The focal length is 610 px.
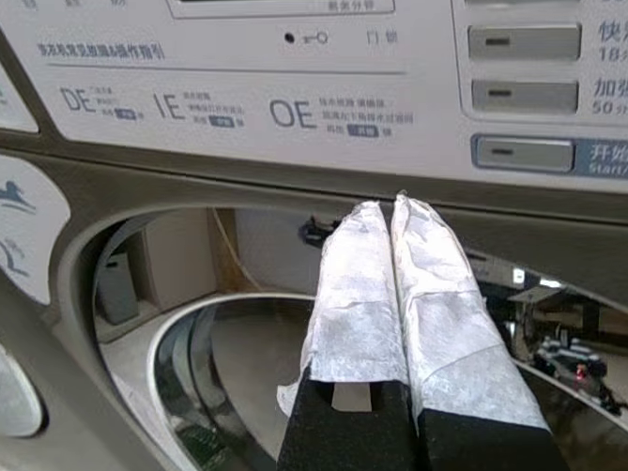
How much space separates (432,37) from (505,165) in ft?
0.165

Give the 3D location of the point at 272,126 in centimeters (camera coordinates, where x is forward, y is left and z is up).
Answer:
(23.0, 1.5, 4.2)

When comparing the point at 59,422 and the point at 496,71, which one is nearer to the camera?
the point at 496,71

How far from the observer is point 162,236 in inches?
13.99

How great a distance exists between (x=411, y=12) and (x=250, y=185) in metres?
0.115

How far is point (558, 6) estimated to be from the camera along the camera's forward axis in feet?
0.513

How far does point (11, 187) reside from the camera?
0.370 meters

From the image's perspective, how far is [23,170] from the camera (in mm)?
349

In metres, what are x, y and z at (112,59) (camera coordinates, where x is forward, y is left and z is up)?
(0.246, 0.080, 0.070)

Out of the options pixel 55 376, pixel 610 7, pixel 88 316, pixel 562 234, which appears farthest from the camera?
pixel 55 376

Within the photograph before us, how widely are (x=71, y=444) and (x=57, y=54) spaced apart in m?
0.775

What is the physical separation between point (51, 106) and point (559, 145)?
22.7 centimetres

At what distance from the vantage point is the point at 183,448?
0.567 m

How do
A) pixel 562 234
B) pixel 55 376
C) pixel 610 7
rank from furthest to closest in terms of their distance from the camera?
pixel 55 376 > pixel 562 234 > pixel 610 7

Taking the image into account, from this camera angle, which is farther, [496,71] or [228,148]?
[228,148]

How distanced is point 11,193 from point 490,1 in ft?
1.043

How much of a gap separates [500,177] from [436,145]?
0.96 inches

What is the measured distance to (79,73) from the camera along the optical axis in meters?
0.262

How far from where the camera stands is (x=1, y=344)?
2.293 feet

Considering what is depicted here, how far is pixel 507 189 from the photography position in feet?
0.678

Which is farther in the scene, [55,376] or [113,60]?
[55,376]

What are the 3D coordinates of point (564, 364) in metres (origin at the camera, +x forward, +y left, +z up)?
(0.266, -0.112, -0.058)

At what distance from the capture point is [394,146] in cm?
21.3
